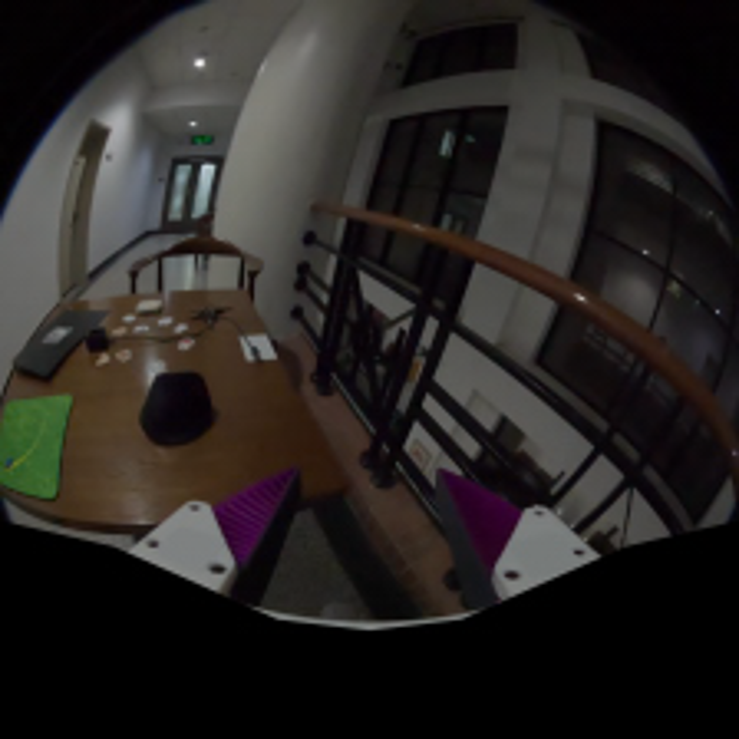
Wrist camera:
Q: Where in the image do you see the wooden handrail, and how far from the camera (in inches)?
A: x=546, y=282, 19 in
